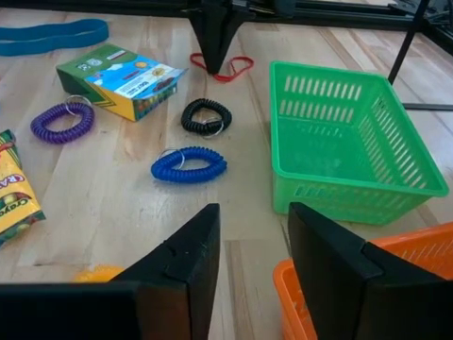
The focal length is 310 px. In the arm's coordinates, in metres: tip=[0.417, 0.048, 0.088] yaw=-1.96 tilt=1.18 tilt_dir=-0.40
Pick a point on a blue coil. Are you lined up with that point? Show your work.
Blue coil: pixel (202, 175)
Where the gripper would land if it went straight down: (243, 327)
Offset right in the picture ≈ -0.032 m
Offset up in the picture ≈ 0.109 m
Picture right, in the arm's axes = (cos(yaw), sin(yaw)) = (cos(-1.96), sin(-1.96)) = (-0.379, -0.925)
Picture up, in the arm's axes = (-sin(yaw), cos(yaw)) = (0.925, -0.379)
Move = offset right × picture right + offset up × picture up = -0.032 × (-0.379, -0.925) + 0.109 × (0.925, -0.379) = (0.113, -0.012) m
New position = tip + move = (0.417, 0.048) + (0.113, -0.012) = (0.530, 0.036) m
Length of the move = √(0.113² + (-0.012)²) = 0.114 m
Lined up (within 0.02 m)? 0.114 ≥ 0.02, so no
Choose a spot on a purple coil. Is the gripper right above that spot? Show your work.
Purple coil: pixel (58, 137)
Where the gripper would land if it went straight down: (243, 327)
Offset right in the picture ≈ -0.159 m
Offset up in the picture ≈ 0.142 m
Picture right, in the arm's axes = (cos(yaw), sin(yaw)) = (cos(-1.96), sin(-1.96)) = (-0.379, -0.925)
Picture up, in the arm's axes = (-sin(yaw), cos(yaw)) = (0.925, -0.379)
Move = offset right × picture right + offset up × picture up = -0.159 × (-0.379, -0.925) + 0.142 × (0.925, -0.379) = (0.192, 0.093) m
New position = tip + move = (0.417, 0.048) + (0.192, 0.093) = (0.609, 0.141) m
Length of the move = √(0.192² + 0.093²) = 0.213 m
Lined up (within 0.02 m)? 0.213 ≥ 0.02, so no
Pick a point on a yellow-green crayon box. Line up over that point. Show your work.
Yellow-green crayon box: pixel (125, 81)
Where the gripper would land if it went straight down: (243, 327)
Offset right in the picture ≈ -0.114 m
Offset up in the picture ≈ 0.206 m
Picture right, in the arm's axes = (cos(yaw), sin(yaw)) = (cos(-1.96), sin(-1.96)) = (-0.379, -0.925)
Picture up, in the arm's axes = (-sin(yaw), cos(yaw)) = (0.925, -0.379)
Move = offset right × picture right + offset up × picture up = -0.114 × (-0.379, -0.925) + 0.206 × (0.925, -0.379) = (0.234, 0.027) m
New position = tip + move = (0.417, 0.048) + (0.234, 0.027) = (0.651, 0.075) m
Length of the move = √(0.234² + 0.027²) = 0.236 m
Already lined up (within 0.02 m)? 0.236 ≥ 0.02, so no
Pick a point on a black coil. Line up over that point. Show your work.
Black coil: pixel (207, 128)
Where the gripper would land if it went straight down: (243, 327)
Offset right in the picture ≈ -0.032 m
Offset up in the picture ≈ 0.168 m
Picture right, in the arm's axes = (cos(yaw), sin(yaw)) = (cos(-1.96), sin(-1.96)) = (-0.379, -0.925)
Picture up, in the arm's axes = (-sin(yaw), cos(yaw)) = (0.925, -0.379)
Move = offset right × picture right + offset up × picture up = -0.032 × (-0.379, -0.925) + 0.168 × (0.925, -0.379) = (0.168, -0.034) m
New position = tip + move = (0.417, 0.048) + (0.168, -0.034) = (0.585, 0.014) m
Length of the move = √(0.168² + (-0.034)²) = 0.171 m
Already lined up (within 0.02 m)? 0.171 ≥ 0.02, so no
